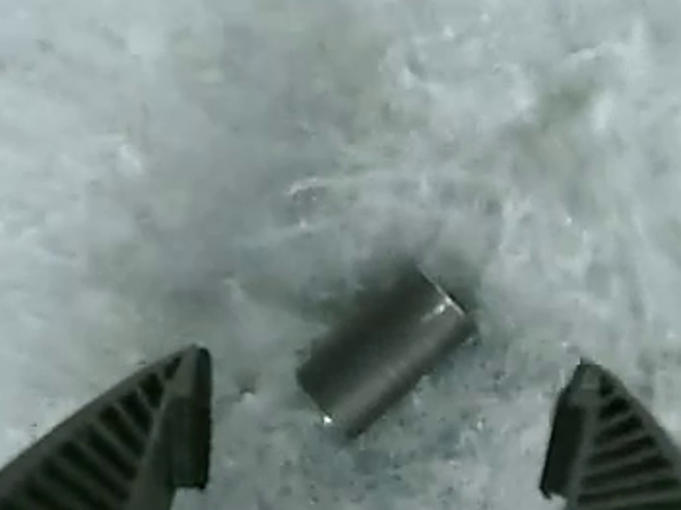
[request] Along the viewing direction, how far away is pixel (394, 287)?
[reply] ~18.1 cm.
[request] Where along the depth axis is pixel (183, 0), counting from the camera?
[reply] ~23.4 cm.
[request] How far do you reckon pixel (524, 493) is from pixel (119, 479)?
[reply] ~9.1 cm.
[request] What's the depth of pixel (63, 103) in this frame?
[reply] ~23.8 cm.
